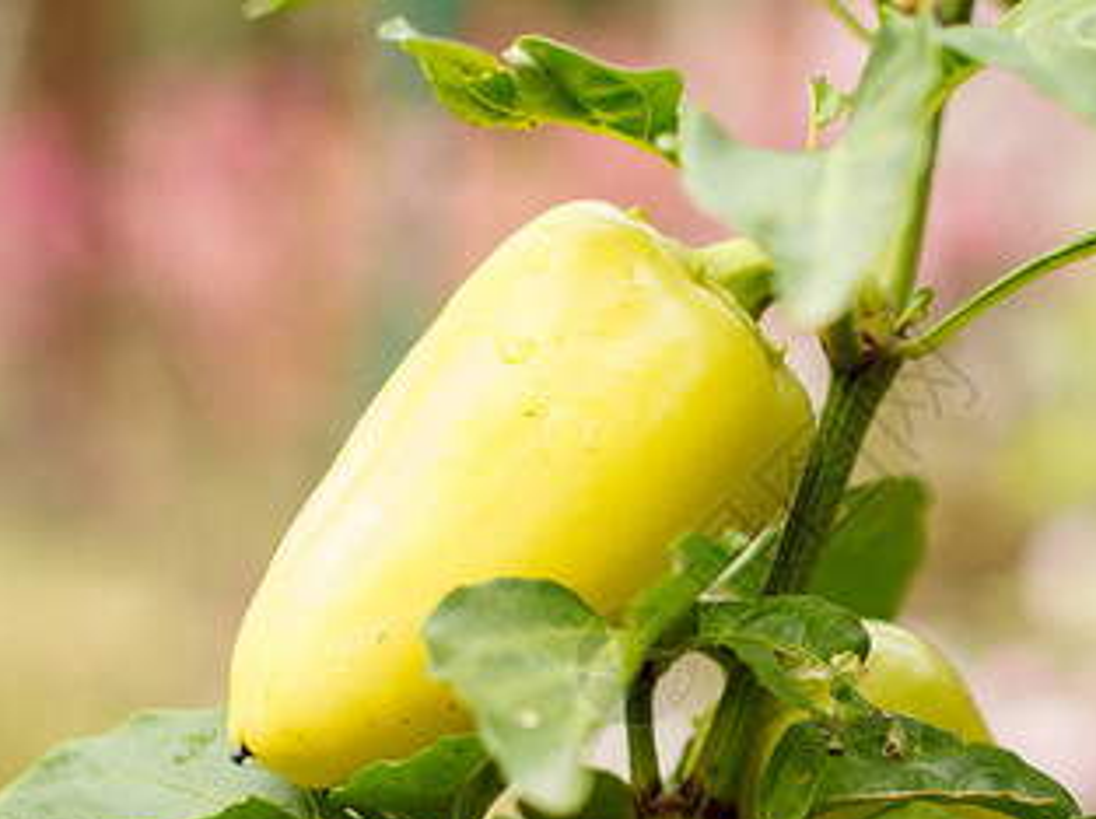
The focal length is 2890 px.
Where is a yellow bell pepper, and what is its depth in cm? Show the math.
Pixel: (516, 477)
Opposite edges: (236, 736), (719, 288)
Apparent size = √((719 − 236)² + (736 − 288)²) = 659 px
Physical size ≈ 10.0 cm
Distance = focal length × physical size / apparent size = 2890 × 10.0 / 659 = 43.9 cm
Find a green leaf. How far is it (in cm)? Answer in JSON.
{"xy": [915, 775], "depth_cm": 44.1}
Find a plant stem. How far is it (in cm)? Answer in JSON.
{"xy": [744, 691], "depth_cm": 46.2}
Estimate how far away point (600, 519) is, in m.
0.43
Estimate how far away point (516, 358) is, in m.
0.44
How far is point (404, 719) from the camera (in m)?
0.44
